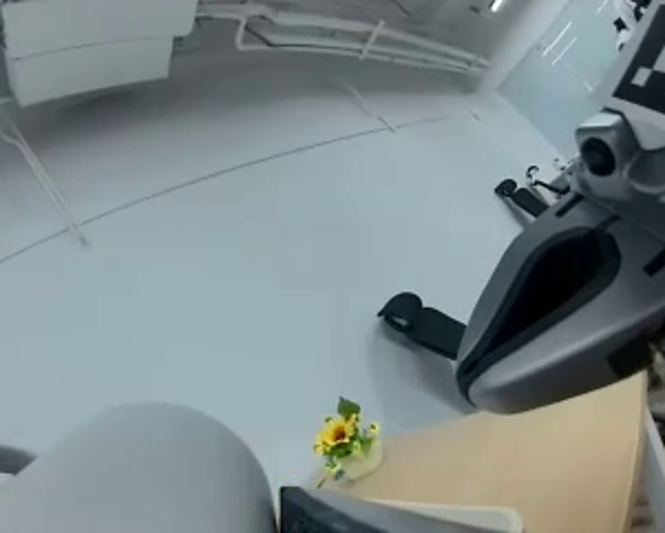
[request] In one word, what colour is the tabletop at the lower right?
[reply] Tan
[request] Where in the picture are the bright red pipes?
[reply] The pipes are white, along the top
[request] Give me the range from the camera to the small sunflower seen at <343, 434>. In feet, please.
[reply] The depth is 2.8 feet.
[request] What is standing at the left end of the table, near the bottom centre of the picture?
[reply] A potted sunflower
